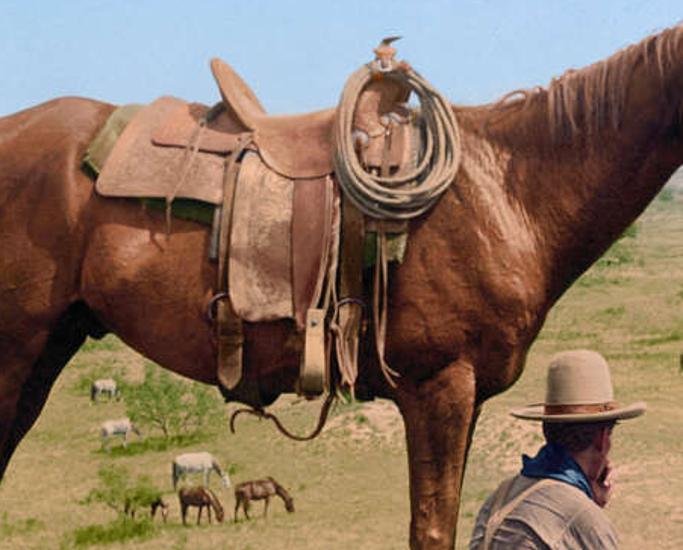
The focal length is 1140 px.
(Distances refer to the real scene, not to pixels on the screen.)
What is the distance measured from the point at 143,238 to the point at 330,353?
1039 mm

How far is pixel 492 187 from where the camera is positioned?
17.4 ft

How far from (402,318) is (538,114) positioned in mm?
1171

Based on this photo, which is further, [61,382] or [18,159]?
[61,382]

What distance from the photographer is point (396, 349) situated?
17.2 ft

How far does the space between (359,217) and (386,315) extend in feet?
1.53

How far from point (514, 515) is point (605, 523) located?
388 millimetres

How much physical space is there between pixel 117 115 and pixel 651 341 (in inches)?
837

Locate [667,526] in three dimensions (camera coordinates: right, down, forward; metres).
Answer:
(3.78, 2.91, 13.11)

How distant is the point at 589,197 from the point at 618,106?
0.44 meters

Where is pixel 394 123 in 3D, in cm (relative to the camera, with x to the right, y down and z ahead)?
(25, -72, 539)

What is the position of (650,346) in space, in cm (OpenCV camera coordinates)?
(683, 158, 2488)

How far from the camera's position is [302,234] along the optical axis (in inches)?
208

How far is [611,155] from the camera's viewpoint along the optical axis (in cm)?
513

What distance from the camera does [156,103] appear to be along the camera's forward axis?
5873mm

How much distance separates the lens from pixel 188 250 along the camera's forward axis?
5430 mm

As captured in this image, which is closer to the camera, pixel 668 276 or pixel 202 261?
pixel 202 261

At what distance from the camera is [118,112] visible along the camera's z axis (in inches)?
227

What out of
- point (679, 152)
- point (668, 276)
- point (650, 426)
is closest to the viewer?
point (679, 152)

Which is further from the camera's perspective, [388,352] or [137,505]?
[137,505]

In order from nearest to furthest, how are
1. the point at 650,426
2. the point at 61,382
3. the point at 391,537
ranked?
the point at 391,537, the point at 650,426, the point at 61,382

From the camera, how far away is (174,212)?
5.46 m

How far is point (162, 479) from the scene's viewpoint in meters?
16.5
